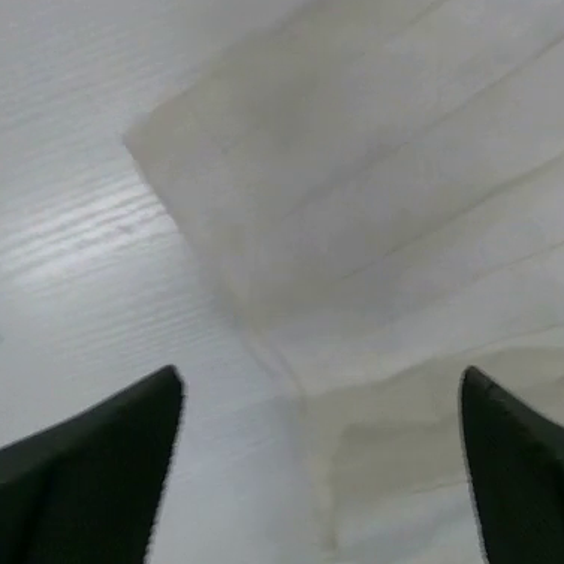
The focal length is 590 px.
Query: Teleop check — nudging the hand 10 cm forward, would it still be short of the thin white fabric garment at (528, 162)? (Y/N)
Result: Y
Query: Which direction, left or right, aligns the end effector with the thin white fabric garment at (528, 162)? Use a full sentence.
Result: From the hand's current position, the thin white fabric garment at (528, 162) is to the right.
